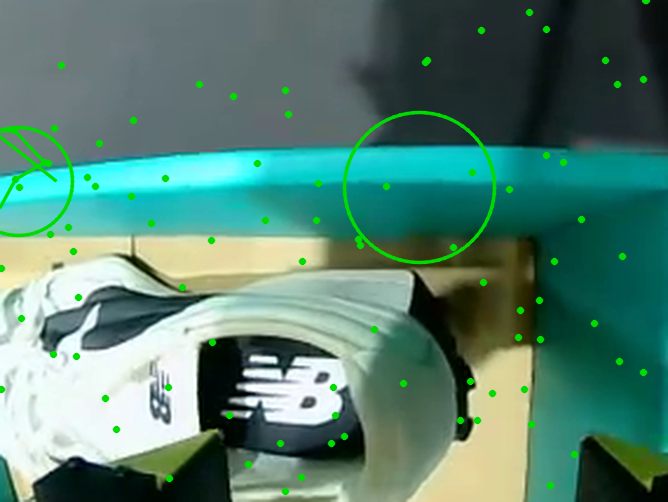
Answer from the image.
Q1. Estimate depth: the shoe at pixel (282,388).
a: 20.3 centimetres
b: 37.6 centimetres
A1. a

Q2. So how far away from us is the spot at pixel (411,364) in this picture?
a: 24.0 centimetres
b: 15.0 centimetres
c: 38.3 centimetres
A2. b

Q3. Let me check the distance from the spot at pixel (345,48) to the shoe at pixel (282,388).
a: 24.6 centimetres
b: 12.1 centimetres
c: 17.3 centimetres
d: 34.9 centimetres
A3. c

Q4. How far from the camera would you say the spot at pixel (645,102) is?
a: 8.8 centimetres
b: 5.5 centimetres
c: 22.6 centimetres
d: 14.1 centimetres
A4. c

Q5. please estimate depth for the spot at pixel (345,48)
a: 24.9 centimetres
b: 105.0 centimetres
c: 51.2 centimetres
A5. a

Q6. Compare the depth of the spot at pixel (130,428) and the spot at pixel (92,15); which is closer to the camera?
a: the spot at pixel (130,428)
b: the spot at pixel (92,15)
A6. a

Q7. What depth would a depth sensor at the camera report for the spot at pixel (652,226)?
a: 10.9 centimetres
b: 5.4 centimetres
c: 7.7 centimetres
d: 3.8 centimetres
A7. a

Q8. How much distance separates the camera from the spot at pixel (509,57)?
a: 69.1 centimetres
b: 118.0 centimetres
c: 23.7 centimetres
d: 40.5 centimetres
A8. c

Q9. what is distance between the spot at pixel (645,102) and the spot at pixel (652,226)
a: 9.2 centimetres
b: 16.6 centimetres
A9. b

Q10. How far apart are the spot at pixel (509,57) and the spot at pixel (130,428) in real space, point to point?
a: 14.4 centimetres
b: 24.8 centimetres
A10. b

